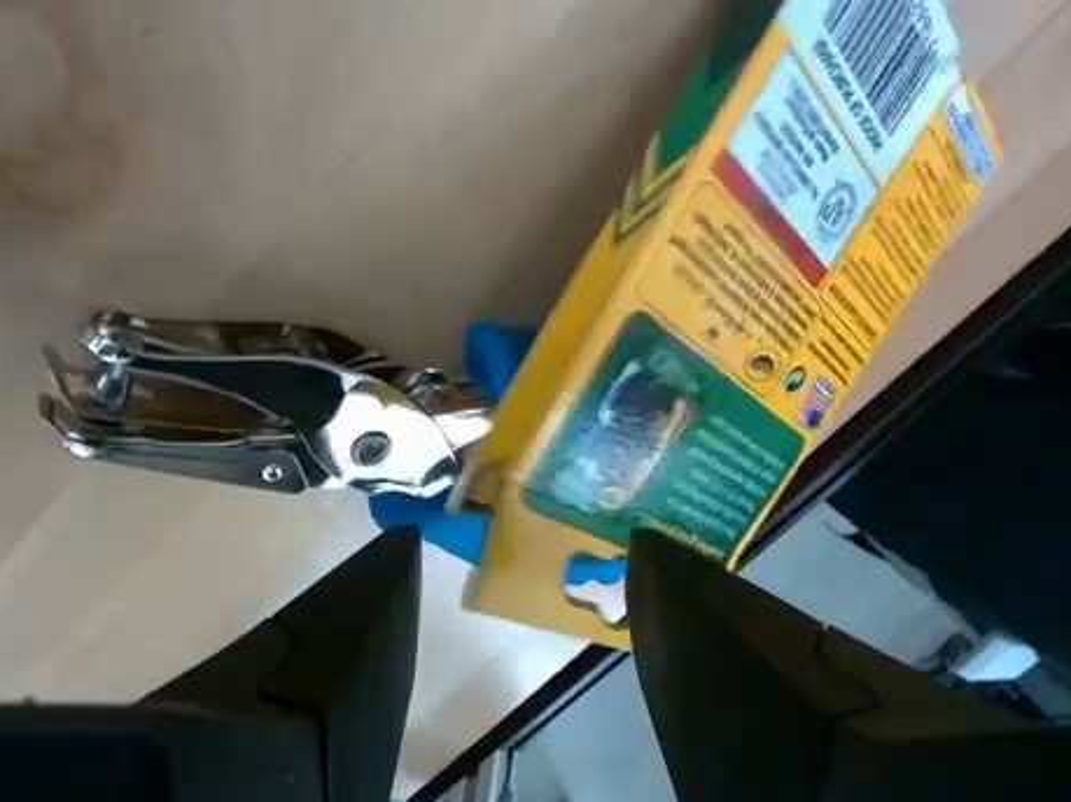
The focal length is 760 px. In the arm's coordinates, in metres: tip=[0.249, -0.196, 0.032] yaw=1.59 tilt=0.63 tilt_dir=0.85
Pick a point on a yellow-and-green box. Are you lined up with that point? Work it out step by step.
Yellow-and-green box: at (722, 304)
Going straight down, the gripper lands at: (425, 433)
Error right in the picture ~ 0.054 m
Error up in the picture ~ 0.013 m
Picture right, in the arm's axes = (cos(yaw), sin(yaw)) = (cos(1.59), sin(1.59)) = (-0.019, 1.000)
Picture up, in the arm's axes = (-sin(yaw), cos(yaw)) = (-1.000, -0.019)
Move = error right * picture right + error up * picture up = 0.054 * (-0.019, 1.000) + 0.013 * (-1.000, -0.019) = (-0.014, 0.054) m
Goal = tip + move = (0.249, -0.196) + (-0.014, 0.054) = (0.235, -0.142) m
Length of the move = sqrt((-0.014)**2 + 0.054**2) = 0.056 m
Lined up (within 0.02 m)? 0.056 >= 0.02, so no
